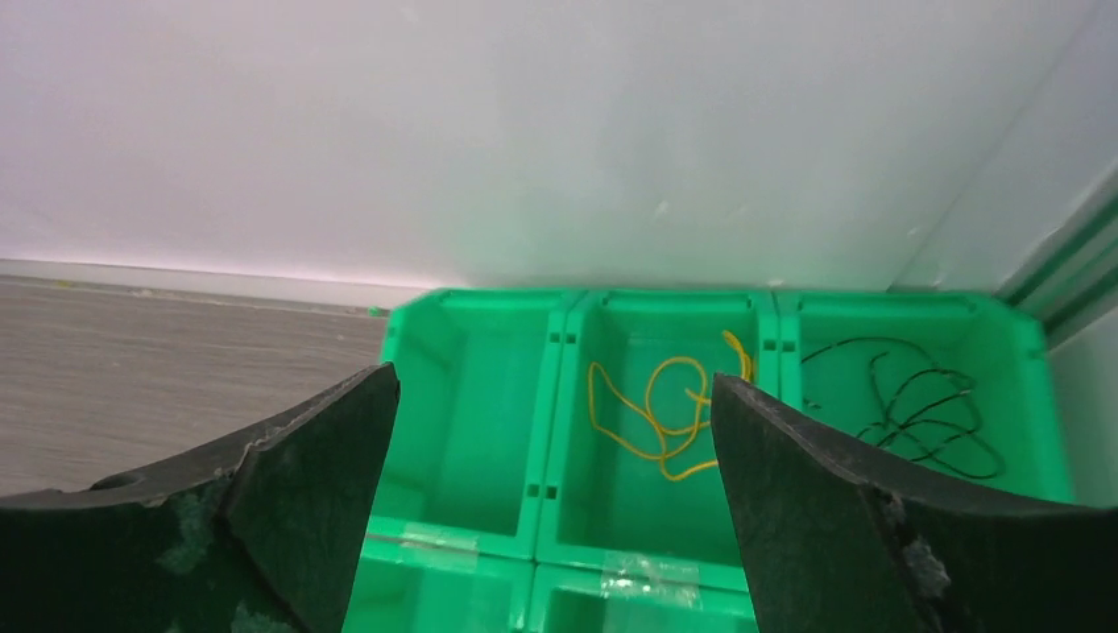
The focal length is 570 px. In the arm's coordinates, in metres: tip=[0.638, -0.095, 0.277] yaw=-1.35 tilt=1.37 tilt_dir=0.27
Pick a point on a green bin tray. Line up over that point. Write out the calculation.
Green bin tray: pixel (630, 521)
Spot straight below the gripper: (643, 520)
Gap right in the image ≈ -0.008 m
Gap up in the image ≈ -0.001 m
Image right, in the arm's axes = (cos(yaw), sin(yaw)) = (cos(-1.35), sin(-1.35)) = (0.219, -0.976)
Image up, in the arm's axes = (-sin(yaw), cos(yaw)) = (0.976, 0.219)
Move = gap right · image right + gap up · image up = -0.008 · (0.219, -0.976) + (-0.001) · (0.976, 0.219) = (-0.003, 0.008) m
Target = tip + move = (0.638, -0.095) + (-0.003, 0.008) = (0.635, -0.087) m
Distance to move = √((-0.003)² + 0.008²) = 0.009 m
Lined up to begin with (within 0.02 m)? 0.009 < 0.02, so yes
